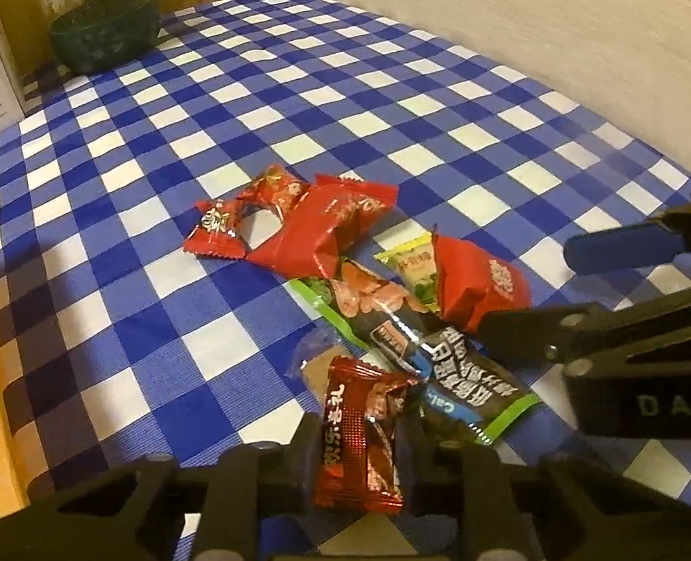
[request] Distance from camera: which is greater, pixel <169, 127> or pixel <450, 269>?
[reply] pixel <169, 127>
[request] Find the table and give the pixel.
[reply] <439, 91>
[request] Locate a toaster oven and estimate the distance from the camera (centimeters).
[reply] Not in view
[request] Which one is more distant from the lens: the small dark red candy packet at <358, 441> or pixel <681, 300>?
[reply] small dark red candy packet at <358, 441>
